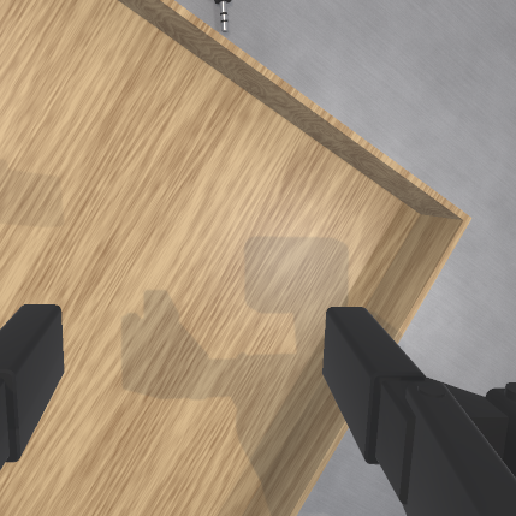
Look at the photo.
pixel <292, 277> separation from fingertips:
6.1 inches
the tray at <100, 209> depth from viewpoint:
10.0 inches
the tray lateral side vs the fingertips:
left
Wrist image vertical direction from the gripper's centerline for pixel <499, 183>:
up
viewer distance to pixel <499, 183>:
12.1 inches
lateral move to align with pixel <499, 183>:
6.9 inches right
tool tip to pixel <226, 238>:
5.4 inches
